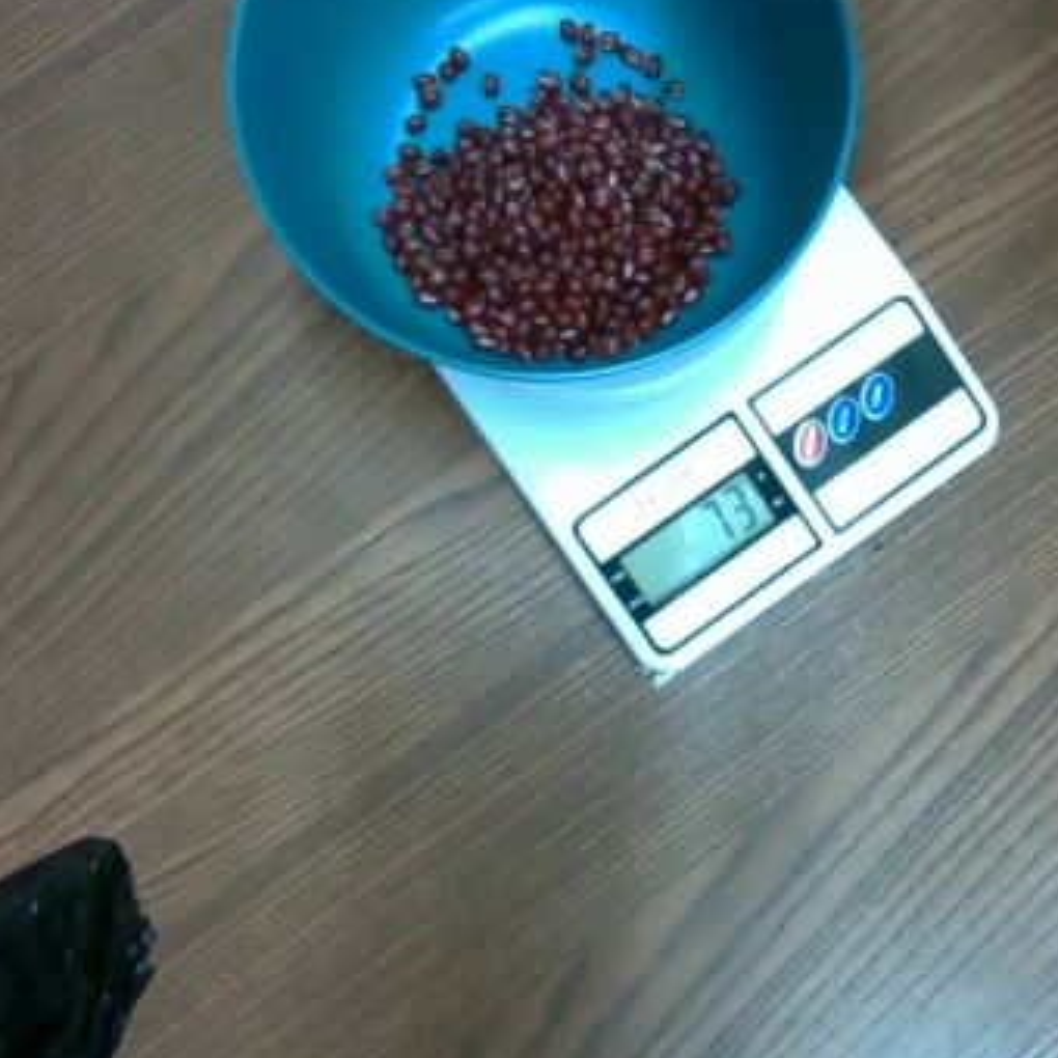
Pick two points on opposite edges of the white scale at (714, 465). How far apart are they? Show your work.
True span: about 15.2 cm
Edge pixels: (550, 529), (912, 281)
Apparent span = sqrt((912 - 550)^2 + (529 - 281)^2) = 439 px
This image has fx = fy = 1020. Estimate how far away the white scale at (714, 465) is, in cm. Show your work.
Distance from the camera = focal length * true span / apparent span = 1020 * 15.2 / 439 = 35.3 cm
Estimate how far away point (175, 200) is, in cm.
36.7
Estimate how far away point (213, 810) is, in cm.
34.8
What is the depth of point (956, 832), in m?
0.357
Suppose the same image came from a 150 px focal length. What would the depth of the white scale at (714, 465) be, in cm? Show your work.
Distance from the camera = focal length * true span / apparent span = 150 * 15.2 / 439 = 5.2 cm
